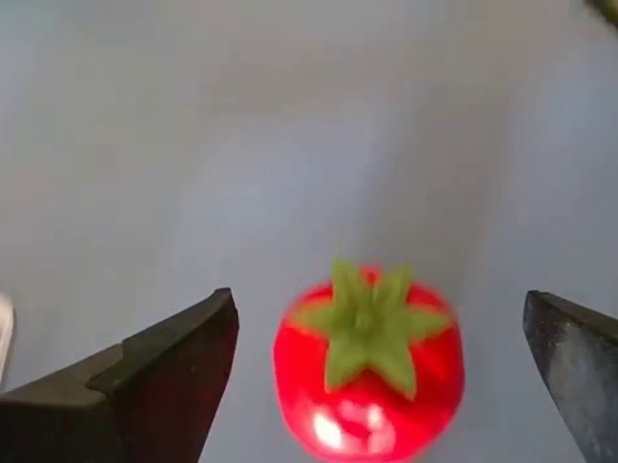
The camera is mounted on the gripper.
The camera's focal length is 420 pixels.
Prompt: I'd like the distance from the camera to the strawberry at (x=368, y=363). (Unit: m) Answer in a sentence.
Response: I'd say 0.121 m.

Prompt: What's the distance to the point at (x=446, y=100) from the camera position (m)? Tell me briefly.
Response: Around 0.235 m.

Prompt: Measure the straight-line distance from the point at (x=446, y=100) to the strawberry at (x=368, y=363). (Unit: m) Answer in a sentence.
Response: I get 0.173 m.

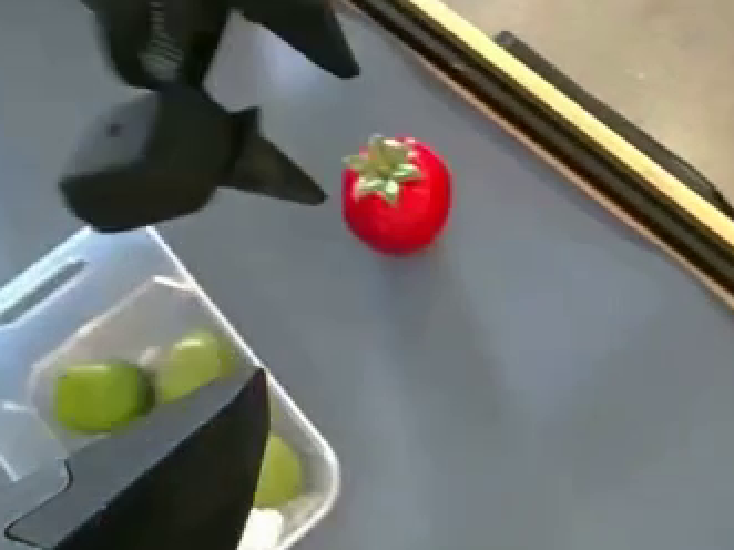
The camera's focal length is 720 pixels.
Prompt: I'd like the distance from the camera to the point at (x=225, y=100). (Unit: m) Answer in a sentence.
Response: I'd say 0.511 m.

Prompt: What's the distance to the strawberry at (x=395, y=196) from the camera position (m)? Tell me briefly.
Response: Around 0.422 m.

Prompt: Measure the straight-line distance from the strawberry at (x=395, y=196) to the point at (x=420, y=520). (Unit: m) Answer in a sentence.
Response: I get 0.191 m.

